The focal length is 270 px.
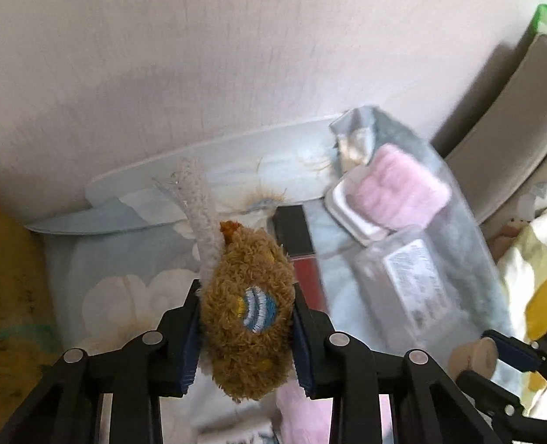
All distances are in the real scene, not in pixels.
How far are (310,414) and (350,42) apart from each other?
222 millimetres

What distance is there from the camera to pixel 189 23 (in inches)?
4.02

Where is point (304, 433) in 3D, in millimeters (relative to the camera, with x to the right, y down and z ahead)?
(21, 117, 116)

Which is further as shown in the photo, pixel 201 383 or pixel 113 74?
pixel 201 383

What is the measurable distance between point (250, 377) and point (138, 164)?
0.15 m

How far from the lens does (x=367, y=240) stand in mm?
203

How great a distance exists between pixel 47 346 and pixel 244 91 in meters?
0.22

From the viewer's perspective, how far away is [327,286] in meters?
0.19

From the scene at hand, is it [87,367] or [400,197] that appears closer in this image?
[87,367]

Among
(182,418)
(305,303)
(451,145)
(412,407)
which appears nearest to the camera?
(412,407)

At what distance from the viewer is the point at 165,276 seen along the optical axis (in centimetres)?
18.1

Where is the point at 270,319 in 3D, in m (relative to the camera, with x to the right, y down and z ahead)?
(-0.001, 0.035, 0.093)

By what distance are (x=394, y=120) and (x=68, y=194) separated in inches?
11.12

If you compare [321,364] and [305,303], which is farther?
[305,303]

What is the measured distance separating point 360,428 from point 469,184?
379 mm

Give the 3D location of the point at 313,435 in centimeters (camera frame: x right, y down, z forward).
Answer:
(2.6, 11.8, 11.5)

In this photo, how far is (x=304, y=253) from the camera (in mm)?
183

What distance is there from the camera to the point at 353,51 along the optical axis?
0.485 ft

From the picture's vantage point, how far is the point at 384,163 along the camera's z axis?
0.605 ft

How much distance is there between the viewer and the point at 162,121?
5.85 inches

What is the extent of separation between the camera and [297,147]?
21.4 cm

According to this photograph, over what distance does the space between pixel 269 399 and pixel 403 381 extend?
122 millimetres

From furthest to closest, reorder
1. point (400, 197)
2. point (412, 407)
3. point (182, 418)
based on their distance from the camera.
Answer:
point (400, 197)
point (182, 418)
point (412, 407)
